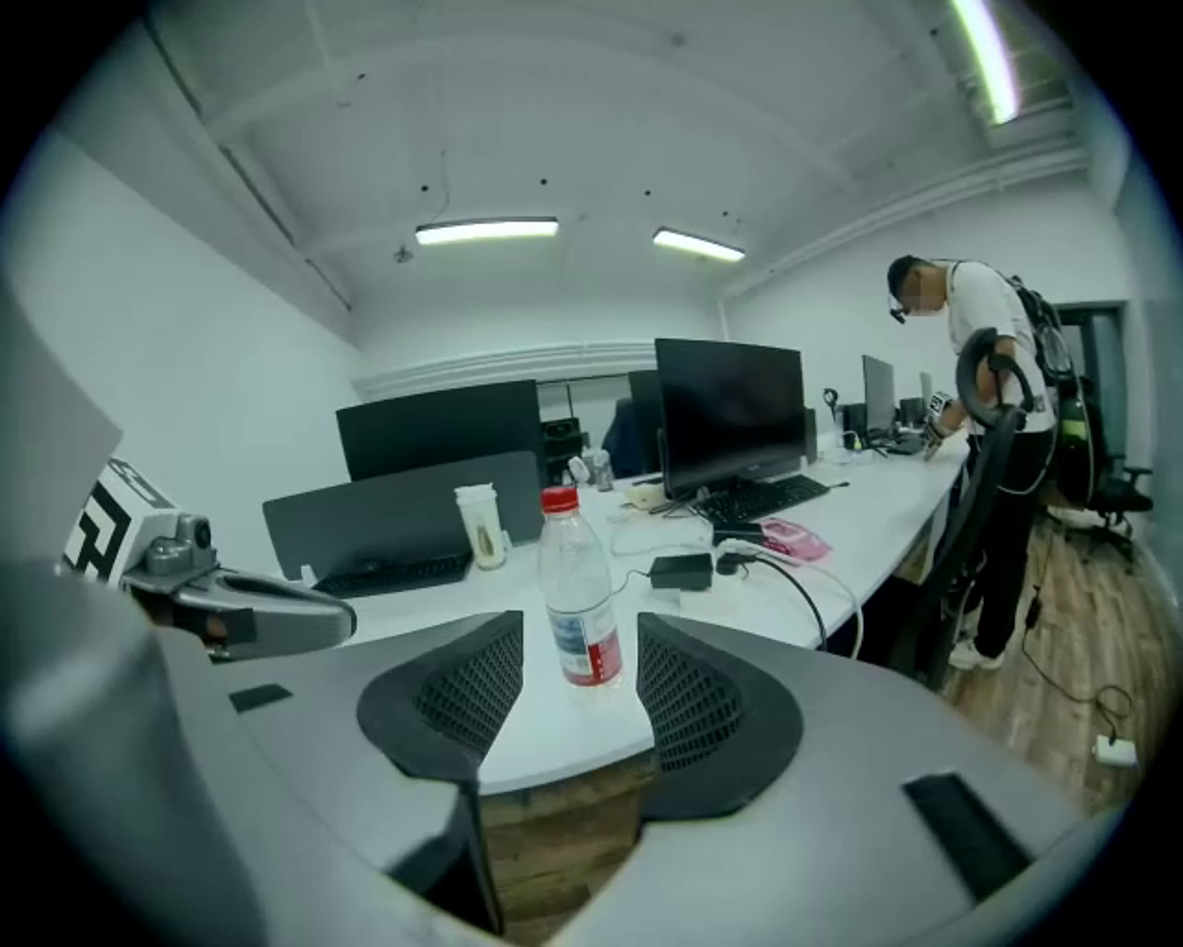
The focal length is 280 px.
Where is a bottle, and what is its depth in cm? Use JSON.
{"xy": [577, 613], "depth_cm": 22.4}
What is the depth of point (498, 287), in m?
2.84
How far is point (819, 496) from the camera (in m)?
0.69
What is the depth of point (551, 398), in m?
3.67
